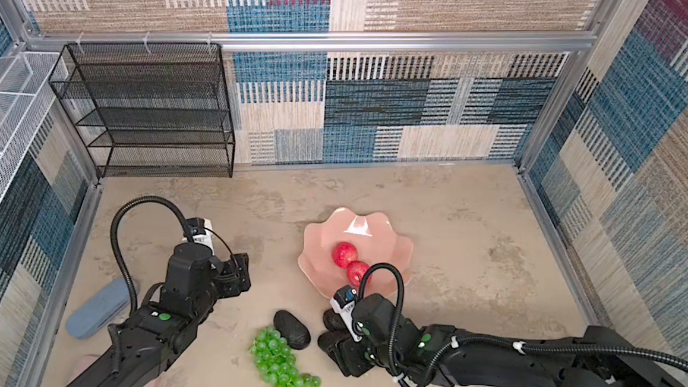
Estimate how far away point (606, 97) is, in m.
0.943
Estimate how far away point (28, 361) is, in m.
0.958
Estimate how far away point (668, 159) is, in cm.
79.4
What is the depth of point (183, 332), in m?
0.616
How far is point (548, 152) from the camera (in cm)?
117.4
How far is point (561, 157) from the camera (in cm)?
111.6
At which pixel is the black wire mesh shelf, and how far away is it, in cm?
(144, 109), 112.3 cm
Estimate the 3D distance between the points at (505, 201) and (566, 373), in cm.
76.1
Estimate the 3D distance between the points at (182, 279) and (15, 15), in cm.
68.1
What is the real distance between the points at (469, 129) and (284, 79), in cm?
51.5
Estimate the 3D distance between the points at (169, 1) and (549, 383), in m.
0.910
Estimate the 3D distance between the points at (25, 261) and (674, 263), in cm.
124.9
